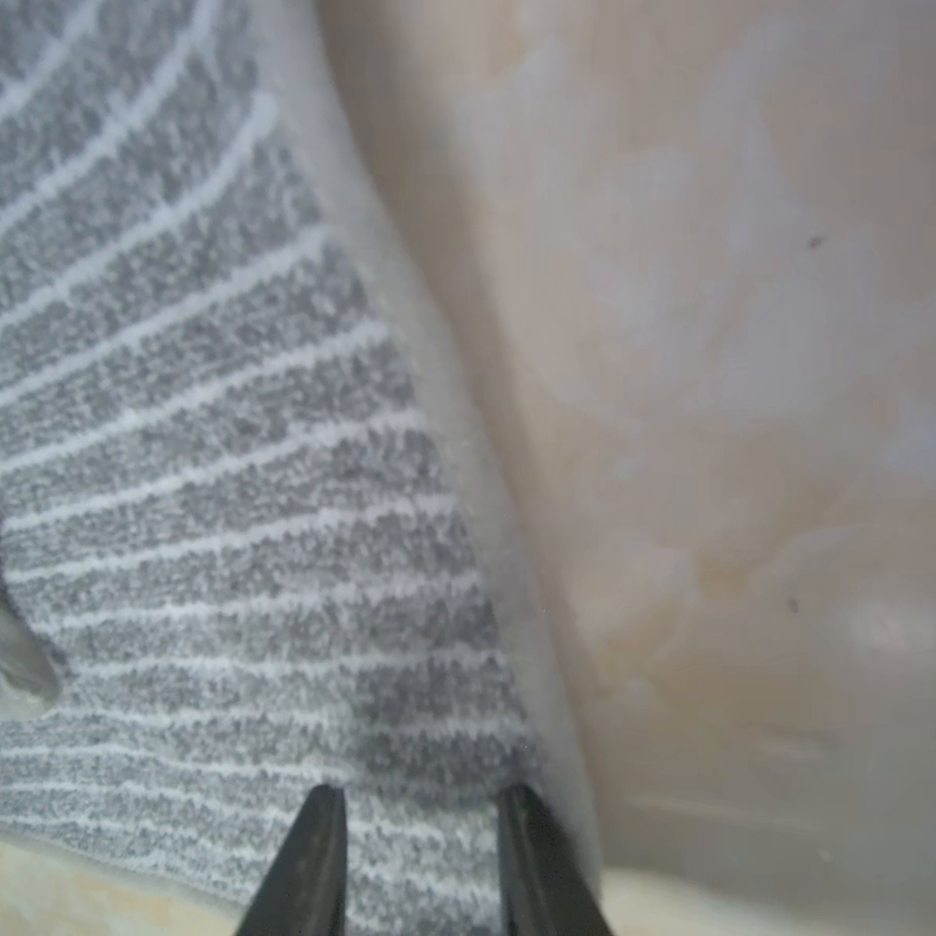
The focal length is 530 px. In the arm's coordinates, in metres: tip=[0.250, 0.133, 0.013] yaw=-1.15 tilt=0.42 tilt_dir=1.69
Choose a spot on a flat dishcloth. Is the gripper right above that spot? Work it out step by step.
Flat dishcloth: pixel (218, 501)
Where the gripper would land: (446, 780)
Gap right in the image ≈ -0.044 m
Gap up in the image ≈ 0.045 m
Image right, in the arm's axes = (cos(yaw), sin(yaw)) = (cos(-1.15), sin(-1.15)) = (0.408, -0.913)
Image up, in the arm's axes = (-sin(yaw), cos(yaw)) = (0.913, 0.408)
Move = gap right * image right + gap up * image up = -0.044 * (0.408, -0.913) + 0.045 * (0.913, 0.408) = (0.023, 0.059) m
New position = tip + move = (0.250, 0.133) + (0.023, 0.059) = (0.273, 0.192) m
Length of the move = sqrt(0.023^2 + 0.059^2) = 0.063 m
Lined up (within 0.02 m)? 0.063 >= 0.02, so no
